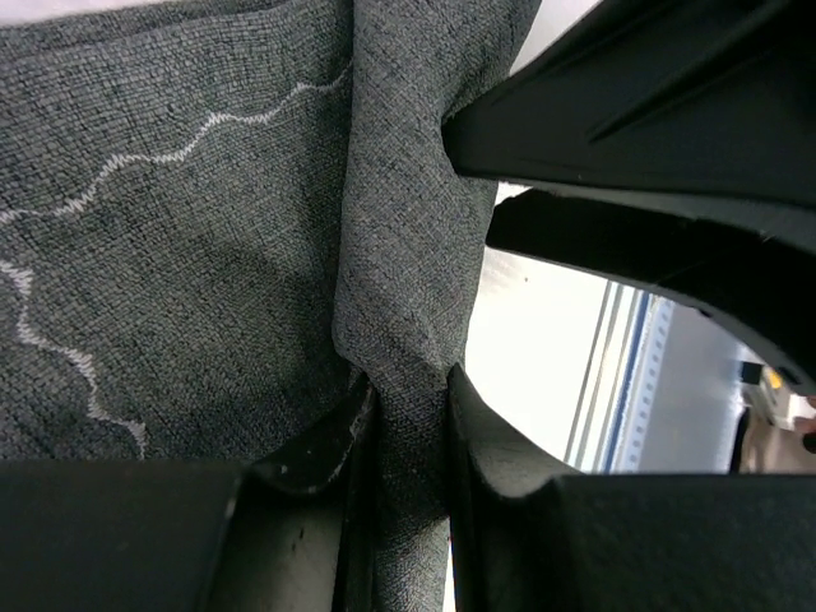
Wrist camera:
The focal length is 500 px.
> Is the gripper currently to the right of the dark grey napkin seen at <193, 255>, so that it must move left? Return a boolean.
True
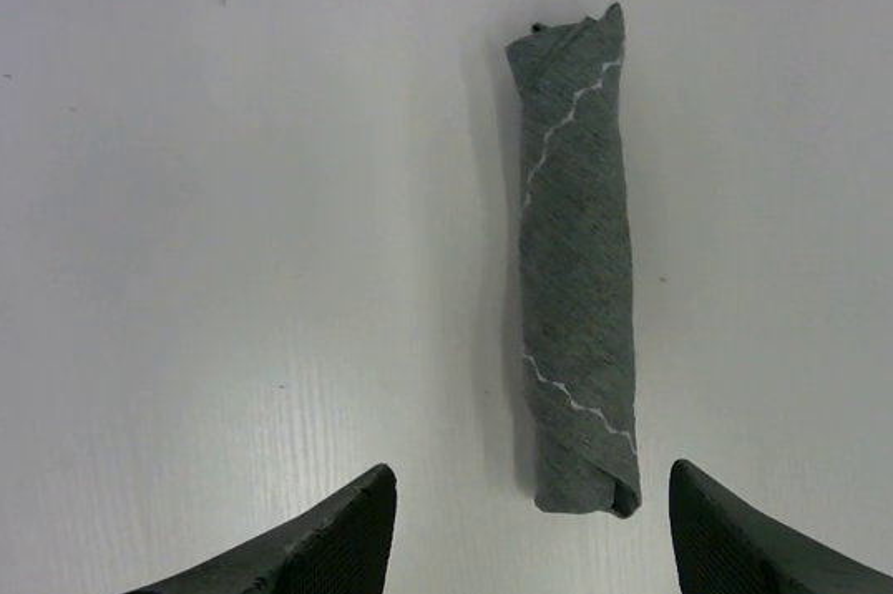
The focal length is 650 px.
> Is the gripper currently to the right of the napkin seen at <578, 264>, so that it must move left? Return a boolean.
False
